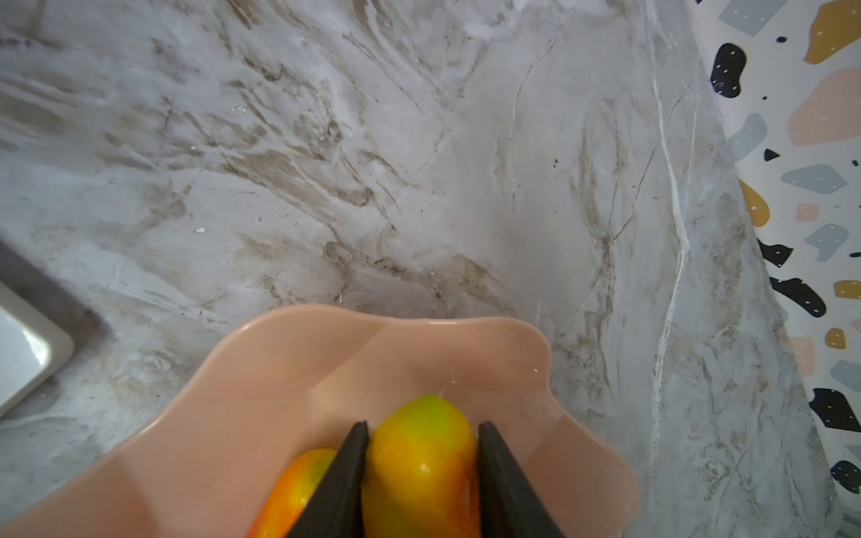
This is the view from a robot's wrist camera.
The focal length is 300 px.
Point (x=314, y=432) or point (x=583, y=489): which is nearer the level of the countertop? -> Point (x=314, y=432).
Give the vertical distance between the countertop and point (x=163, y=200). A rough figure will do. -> ~0.00 m.
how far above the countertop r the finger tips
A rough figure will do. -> ~0.08 m.
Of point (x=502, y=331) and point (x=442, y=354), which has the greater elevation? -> Point (x=502, y=331).
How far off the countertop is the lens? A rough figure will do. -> ~0.17 m.
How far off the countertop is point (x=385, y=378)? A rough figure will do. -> ~0.03 m.
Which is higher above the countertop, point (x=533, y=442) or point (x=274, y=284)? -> Point (x=533, y=442).
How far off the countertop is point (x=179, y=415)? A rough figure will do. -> ~0.05 m.
